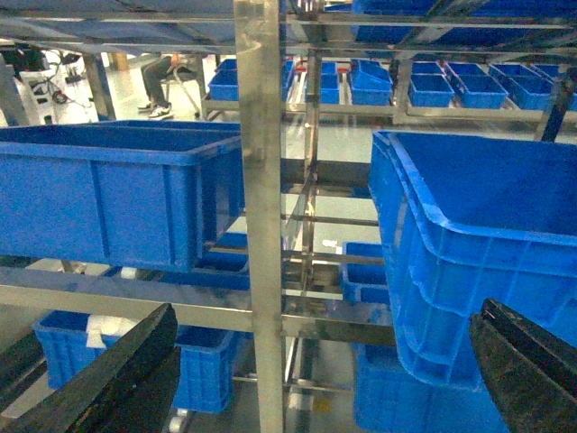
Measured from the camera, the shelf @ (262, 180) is 14.4 in away.
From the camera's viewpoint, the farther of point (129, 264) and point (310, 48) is point (310, 48).
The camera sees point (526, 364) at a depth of 3.1 in.
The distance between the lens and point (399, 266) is 15.8 in.
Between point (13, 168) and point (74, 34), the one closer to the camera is point (13, 168).
